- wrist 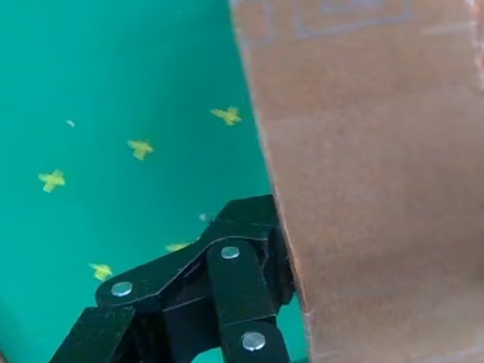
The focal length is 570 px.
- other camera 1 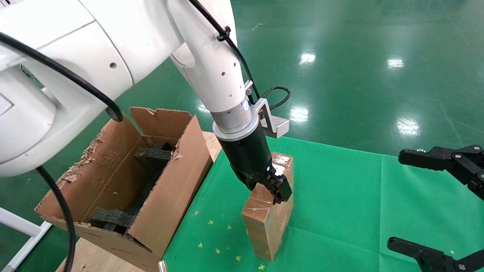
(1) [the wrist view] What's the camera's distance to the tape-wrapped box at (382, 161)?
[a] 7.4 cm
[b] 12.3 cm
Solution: b
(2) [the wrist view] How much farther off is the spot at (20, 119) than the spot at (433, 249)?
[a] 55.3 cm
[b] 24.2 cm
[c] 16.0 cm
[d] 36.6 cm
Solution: b
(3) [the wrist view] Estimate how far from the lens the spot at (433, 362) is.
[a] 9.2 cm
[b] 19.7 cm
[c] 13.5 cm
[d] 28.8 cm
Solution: c
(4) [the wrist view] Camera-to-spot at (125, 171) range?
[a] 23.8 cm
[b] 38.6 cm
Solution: b
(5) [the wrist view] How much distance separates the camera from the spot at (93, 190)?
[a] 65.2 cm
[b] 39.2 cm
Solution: b
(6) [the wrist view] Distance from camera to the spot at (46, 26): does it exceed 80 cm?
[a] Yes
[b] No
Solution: b
